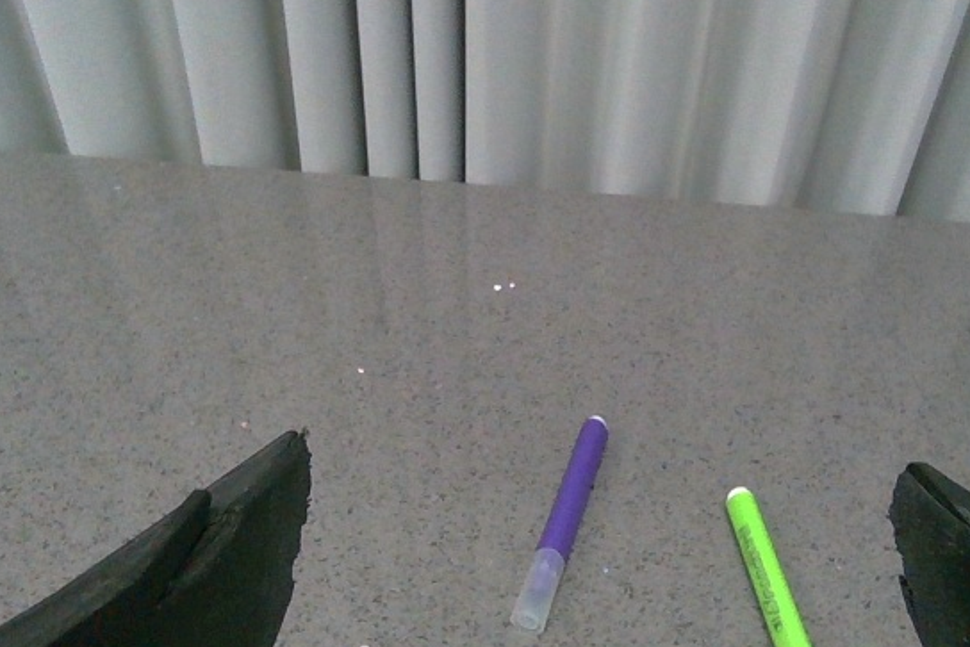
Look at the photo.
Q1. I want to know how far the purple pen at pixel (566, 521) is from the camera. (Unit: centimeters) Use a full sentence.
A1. The photo places the purple pen at pixel (566, 521) at a depth of 35.1 centimetres.

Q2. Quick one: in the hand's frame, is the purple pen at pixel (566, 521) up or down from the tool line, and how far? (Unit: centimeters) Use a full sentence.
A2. For the arm to point straight at the purple pen at pixel (566, 521), its up/down shift in the gripper's own frame is 19.6 centimetres down.

